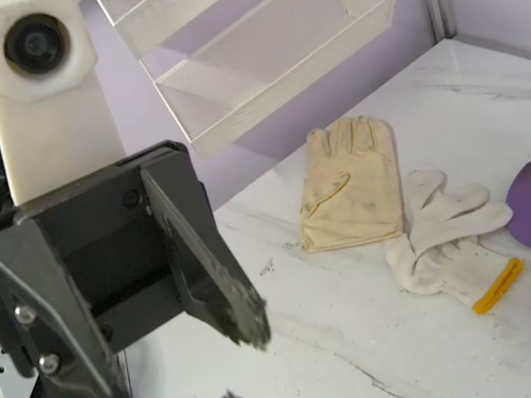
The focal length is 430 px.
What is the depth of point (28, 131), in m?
0.159
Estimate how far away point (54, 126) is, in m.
0.163
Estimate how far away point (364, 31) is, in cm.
57.9
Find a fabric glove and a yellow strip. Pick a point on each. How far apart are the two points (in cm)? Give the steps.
Fabric glove: pixel (352, 186), depth ~ 62.0 cm
Yellow strip: pixel (515, 264), depth ~ 42.8 cm
Gap across the image ~ 11.8 cm
Depth gap = 62.0 - 42.8 = 19.2 cm
Straight-line distance = sqrt(gap across the image**2 + depth gap**2) = sqrt(11.8**2 + 19.2**2) = 22.5 cm
